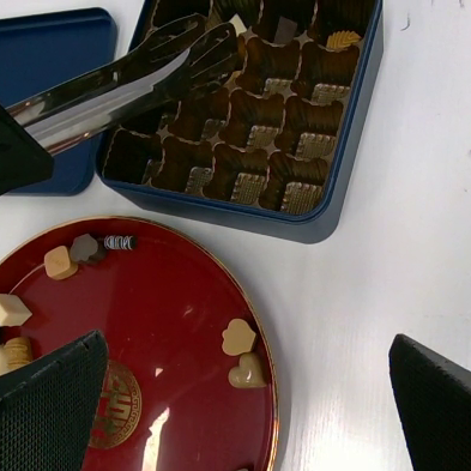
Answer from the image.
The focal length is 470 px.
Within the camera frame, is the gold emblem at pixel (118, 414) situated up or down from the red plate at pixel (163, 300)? down
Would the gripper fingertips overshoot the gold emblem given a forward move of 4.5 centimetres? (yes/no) no
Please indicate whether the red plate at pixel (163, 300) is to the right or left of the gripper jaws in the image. left
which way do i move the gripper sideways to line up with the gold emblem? left
